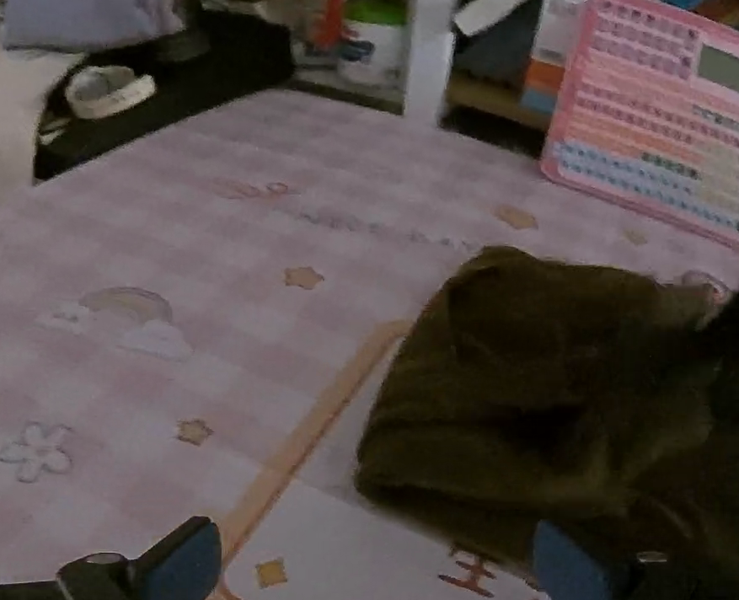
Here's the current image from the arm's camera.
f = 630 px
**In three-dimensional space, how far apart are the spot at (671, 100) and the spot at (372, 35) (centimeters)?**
~35.3 cm

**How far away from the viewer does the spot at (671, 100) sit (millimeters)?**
~536 mm

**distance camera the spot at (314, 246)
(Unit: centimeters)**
~43.0 cm

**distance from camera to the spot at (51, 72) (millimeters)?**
~555 mm

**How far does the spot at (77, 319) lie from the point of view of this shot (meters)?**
~0.339 m

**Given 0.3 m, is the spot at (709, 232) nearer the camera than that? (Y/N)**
N

